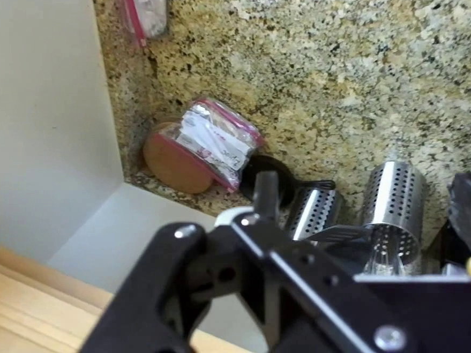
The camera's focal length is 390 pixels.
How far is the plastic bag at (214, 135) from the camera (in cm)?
83.0
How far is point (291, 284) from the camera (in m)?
0.089
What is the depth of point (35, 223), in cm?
74.6
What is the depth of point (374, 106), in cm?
76.0
